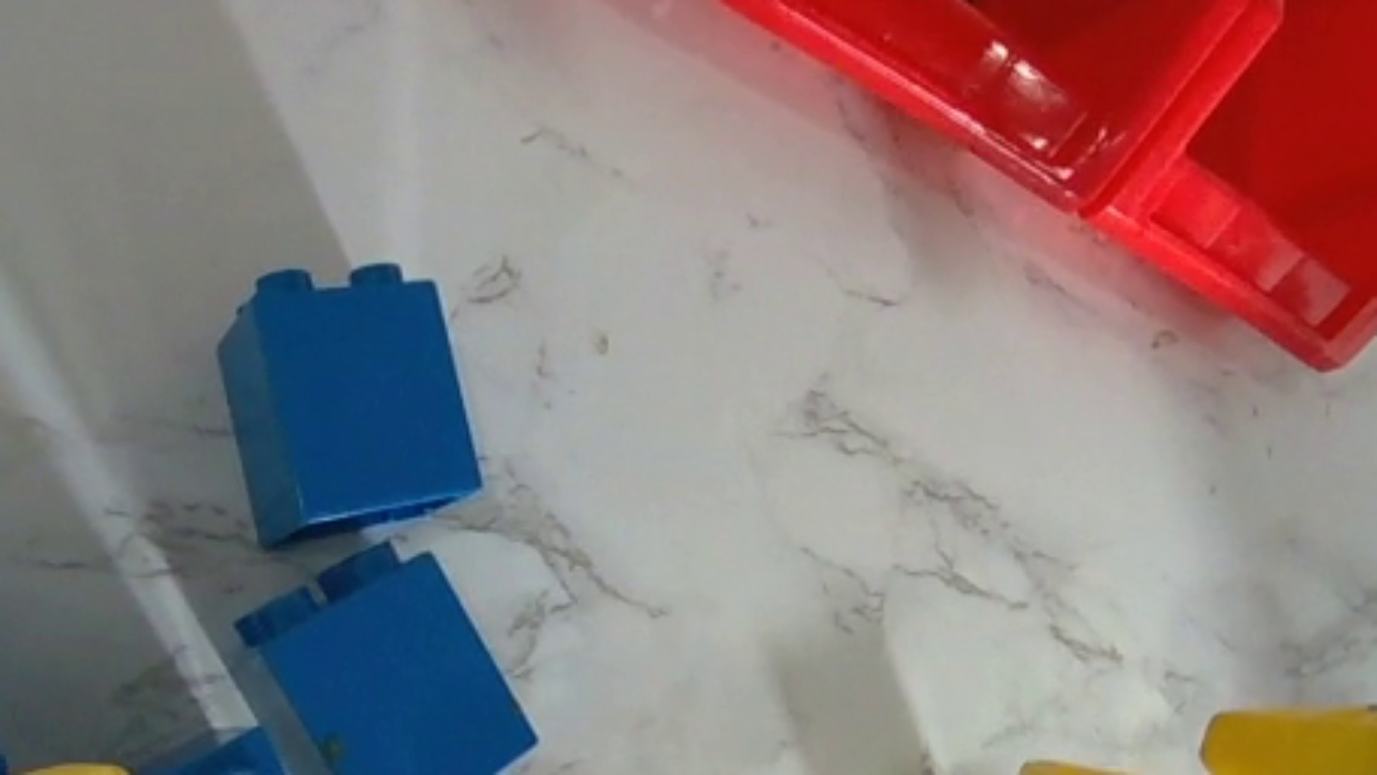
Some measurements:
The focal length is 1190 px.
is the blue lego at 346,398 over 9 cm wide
no
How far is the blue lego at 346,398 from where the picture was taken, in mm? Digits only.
195
